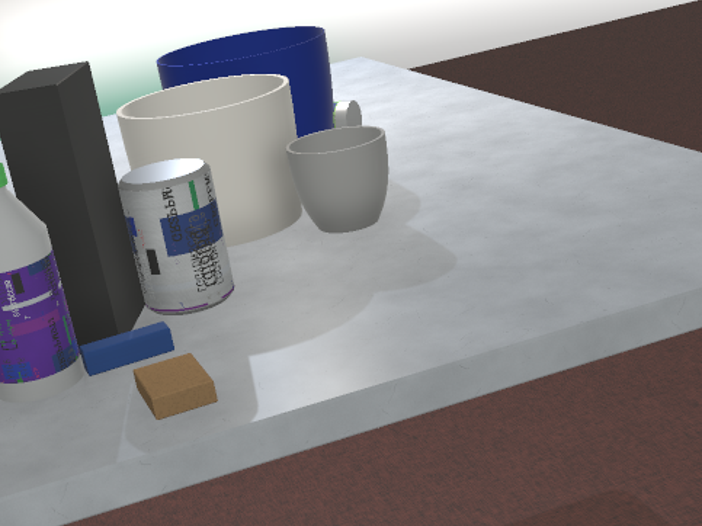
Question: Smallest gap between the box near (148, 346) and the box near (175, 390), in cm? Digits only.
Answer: 5.0

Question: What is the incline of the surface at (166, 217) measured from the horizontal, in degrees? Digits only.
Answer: 90

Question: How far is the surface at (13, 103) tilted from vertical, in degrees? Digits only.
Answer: 0

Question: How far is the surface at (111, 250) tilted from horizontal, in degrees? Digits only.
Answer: 90

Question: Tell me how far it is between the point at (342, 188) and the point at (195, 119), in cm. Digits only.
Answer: 14.1

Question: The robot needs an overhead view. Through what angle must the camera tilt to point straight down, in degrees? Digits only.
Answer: 71

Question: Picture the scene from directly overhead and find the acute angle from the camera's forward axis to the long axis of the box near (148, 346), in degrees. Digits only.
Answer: 69

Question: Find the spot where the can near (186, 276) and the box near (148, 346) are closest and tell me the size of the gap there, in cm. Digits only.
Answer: 5.2

